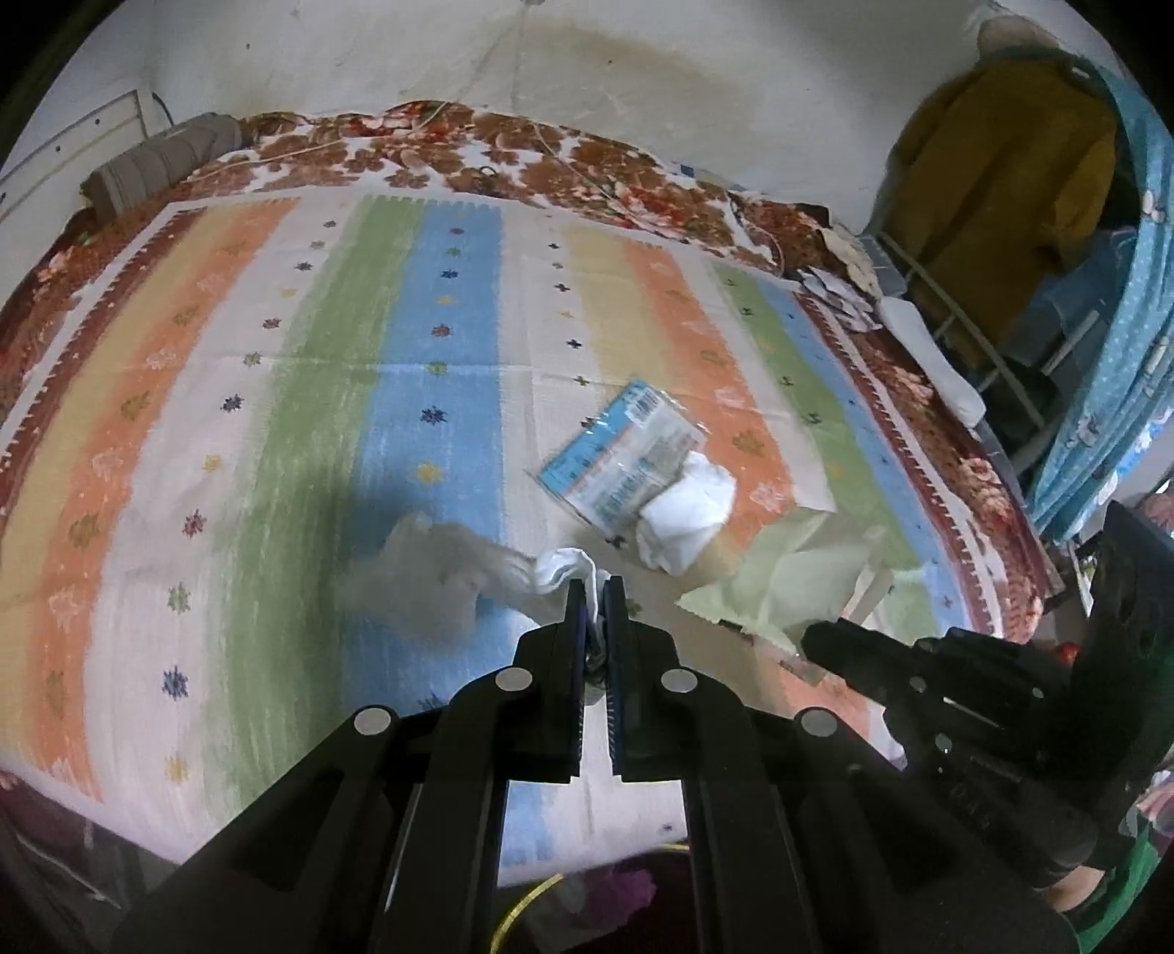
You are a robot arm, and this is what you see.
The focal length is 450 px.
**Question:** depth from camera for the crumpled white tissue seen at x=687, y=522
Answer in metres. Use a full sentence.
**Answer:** The z-distance from the camera to the crumpled white tissue seen at x=687, y=522 is 0.376 metres.

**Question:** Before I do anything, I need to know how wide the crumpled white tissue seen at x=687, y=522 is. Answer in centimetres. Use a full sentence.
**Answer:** To grasp the crumpled white tissue seen at x=687, y=522, the gripper must open about 6.2 centimetres.

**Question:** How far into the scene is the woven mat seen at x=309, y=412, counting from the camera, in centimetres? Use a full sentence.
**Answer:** The woven mat seen at x=309, y=412 is at a depth of 32.3 centimetres.

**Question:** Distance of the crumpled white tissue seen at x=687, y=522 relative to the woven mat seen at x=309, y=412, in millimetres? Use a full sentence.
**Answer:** distance from the woven mat seen at x=309, y=412 to the crumpled white tissue seen at x=687, y=522 is roughly 337 millimetres

